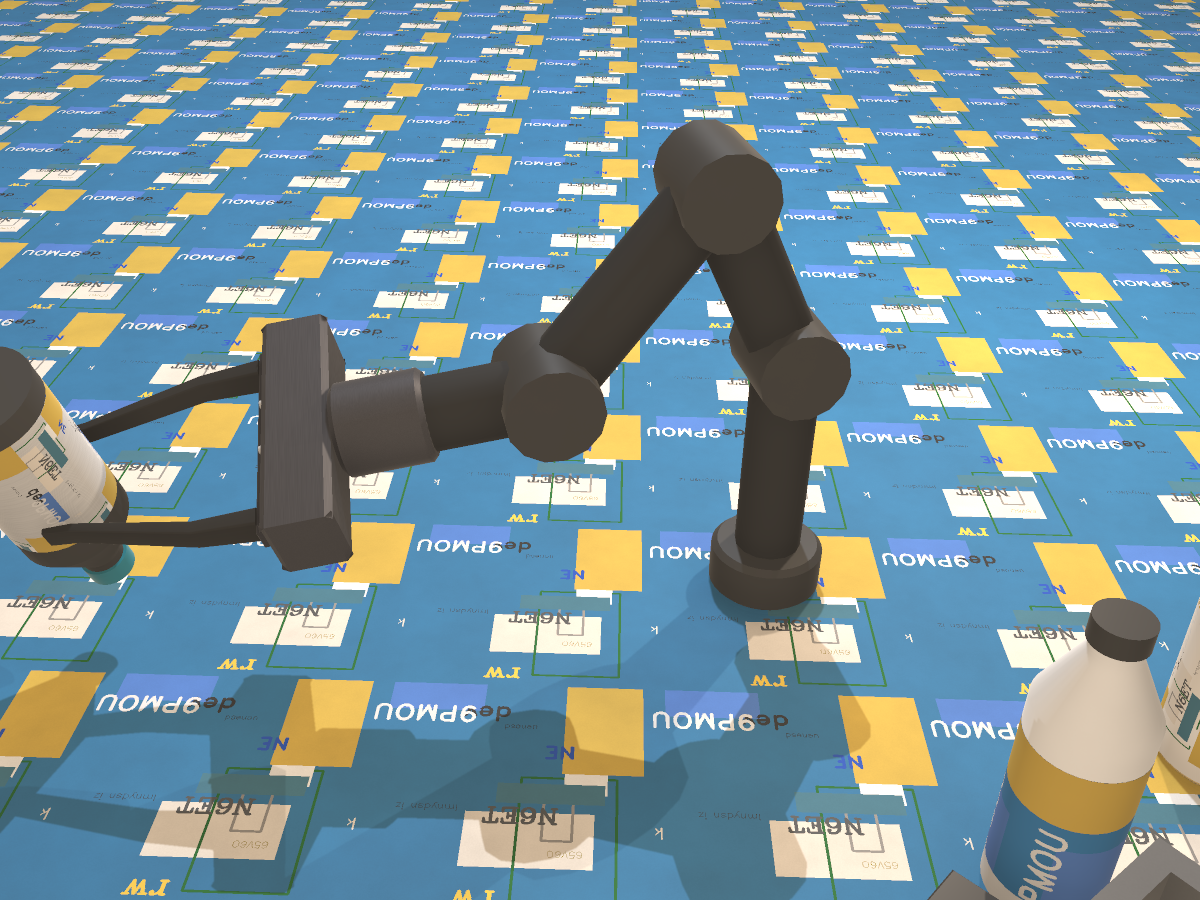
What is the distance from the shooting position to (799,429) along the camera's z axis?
2.540 feet

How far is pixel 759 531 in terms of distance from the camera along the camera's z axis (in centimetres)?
81.7

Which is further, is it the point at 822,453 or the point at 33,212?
the point at 33,212

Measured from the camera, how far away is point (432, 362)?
1134 millimetres

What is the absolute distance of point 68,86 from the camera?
188.5 cm

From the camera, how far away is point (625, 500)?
0.946 meters

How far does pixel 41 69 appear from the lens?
1964 millimetres

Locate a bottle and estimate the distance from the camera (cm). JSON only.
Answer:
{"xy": [53, 477], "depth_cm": 66.4}

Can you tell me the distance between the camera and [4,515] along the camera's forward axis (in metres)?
0.670

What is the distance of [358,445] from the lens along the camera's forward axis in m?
0.683

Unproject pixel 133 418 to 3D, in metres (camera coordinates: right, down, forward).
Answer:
(-0.284, -0.019, 0.732)

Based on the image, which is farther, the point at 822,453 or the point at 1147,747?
the point at 822,453

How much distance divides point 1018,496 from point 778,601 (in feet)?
0.854

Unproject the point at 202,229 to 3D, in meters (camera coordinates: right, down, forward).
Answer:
(-0.463, -0.257, 1.400)

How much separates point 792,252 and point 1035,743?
87.8 cm

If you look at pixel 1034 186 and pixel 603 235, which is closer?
pixel 603 235

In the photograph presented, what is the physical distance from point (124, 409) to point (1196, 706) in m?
0.654

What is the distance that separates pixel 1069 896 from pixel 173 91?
5.712 ft
